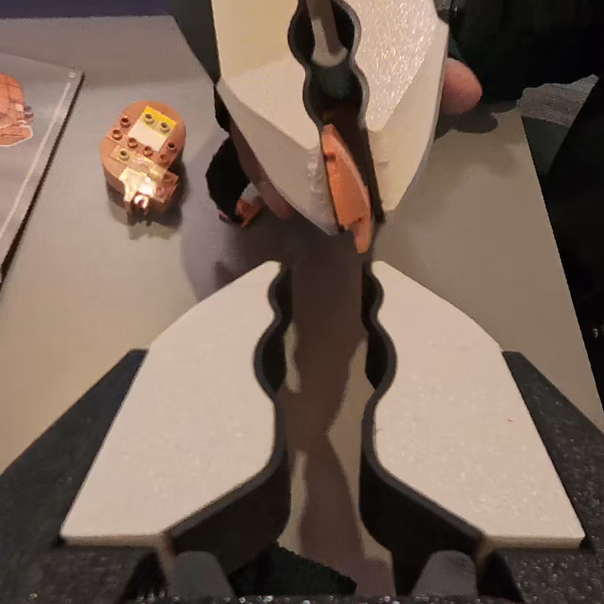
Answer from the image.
Query: Is pixel x=456, y=79 at less than 9 cm from the camera? (Y/N)
Result: N
Query: Say the depth of pixel x=328, y=526.
Result: 20.1 cm
Query: From the camera's point of view, which is nearer: pixel x=239, y=493 or pixel x=304, y=320?
Result: Pixel x=239, y=493
